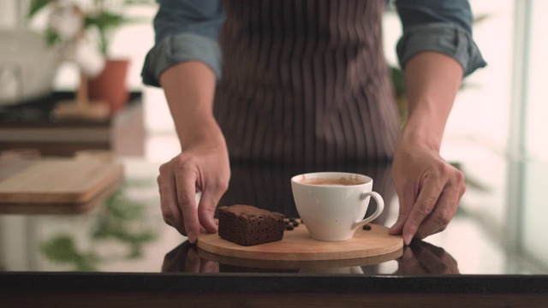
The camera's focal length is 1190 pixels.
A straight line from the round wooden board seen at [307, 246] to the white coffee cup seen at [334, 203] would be 0.2 feet long.
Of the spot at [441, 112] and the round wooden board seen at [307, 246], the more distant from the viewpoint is the spot at [441, 112].
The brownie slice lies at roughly 4.8 feet from the camera.
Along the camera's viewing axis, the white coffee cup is 4.9 feet out.
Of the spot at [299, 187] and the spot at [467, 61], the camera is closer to the spot at [299, 187].
